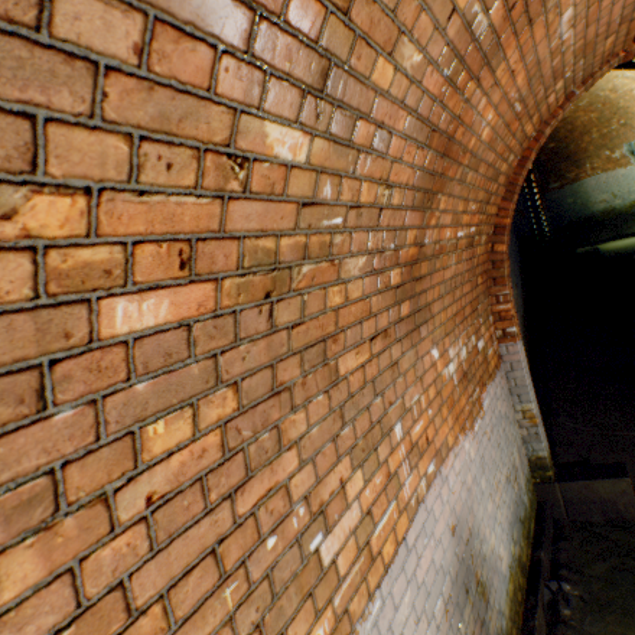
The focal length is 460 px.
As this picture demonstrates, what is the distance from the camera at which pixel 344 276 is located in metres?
1.70

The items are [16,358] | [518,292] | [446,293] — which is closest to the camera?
[16,358]

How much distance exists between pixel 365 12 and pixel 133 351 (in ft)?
3.38

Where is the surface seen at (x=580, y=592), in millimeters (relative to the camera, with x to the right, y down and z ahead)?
(2314, 2406, 3796)

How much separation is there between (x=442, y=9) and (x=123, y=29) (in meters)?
1.21

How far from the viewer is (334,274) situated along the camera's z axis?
1622mm

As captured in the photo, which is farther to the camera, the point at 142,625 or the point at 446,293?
the point at 446,293

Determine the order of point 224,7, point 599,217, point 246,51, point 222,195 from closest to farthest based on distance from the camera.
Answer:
point 224,7
point 246,51
point 222,195
point 599,217

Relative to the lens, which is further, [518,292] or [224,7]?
[518,292]

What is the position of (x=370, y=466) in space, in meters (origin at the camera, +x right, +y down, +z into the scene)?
(0.23, 0.62, 1.91)

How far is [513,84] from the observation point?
8.67 ft

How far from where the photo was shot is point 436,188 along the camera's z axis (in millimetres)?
2415

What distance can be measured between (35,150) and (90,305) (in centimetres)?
26

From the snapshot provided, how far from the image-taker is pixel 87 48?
2.33 feet

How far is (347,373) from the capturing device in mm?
1797

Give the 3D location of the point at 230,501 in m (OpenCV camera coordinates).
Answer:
(-0.21, 0.47, 1.22)

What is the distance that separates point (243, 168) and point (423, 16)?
2.91 feet

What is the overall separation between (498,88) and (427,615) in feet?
9.05

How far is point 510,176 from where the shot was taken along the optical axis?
14.2 feet

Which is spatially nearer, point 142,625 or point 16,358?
point 16,358

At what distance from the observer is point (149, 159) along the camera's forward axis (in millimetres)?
865

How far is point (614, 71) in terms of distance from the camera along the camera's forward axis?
1151 cm

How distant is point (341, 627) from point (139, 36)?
173cm
